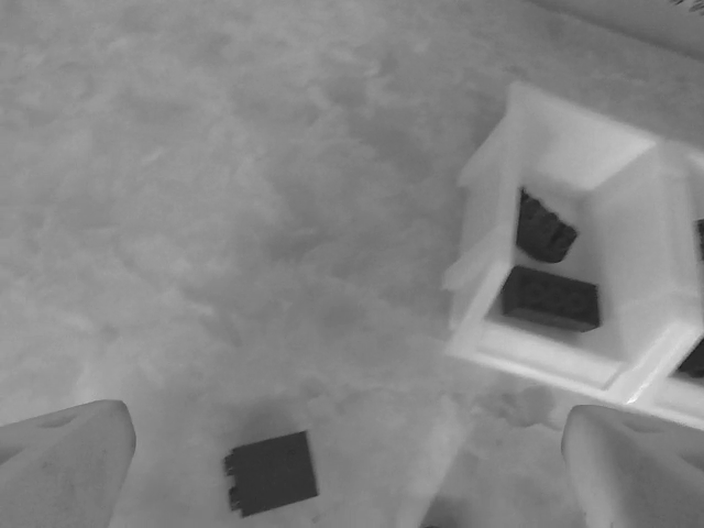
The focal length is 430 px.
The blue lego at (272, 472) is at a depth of 0.212 m.
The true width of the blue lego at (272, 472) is 0.039 m.
